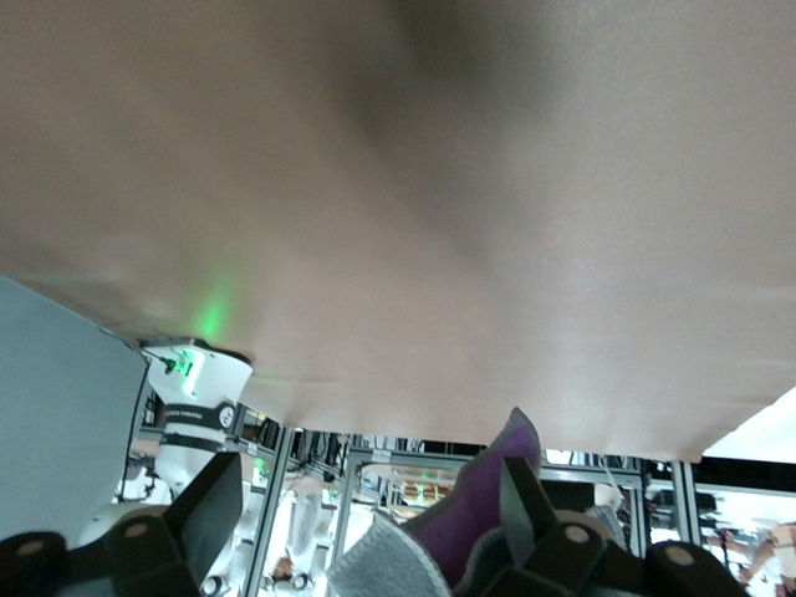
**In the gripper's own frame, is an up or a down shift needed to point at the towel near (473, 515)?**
Down

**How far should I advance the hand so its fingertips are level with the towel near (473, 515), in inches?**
1.9in

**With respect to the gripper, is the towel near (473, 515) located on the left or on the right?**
Right

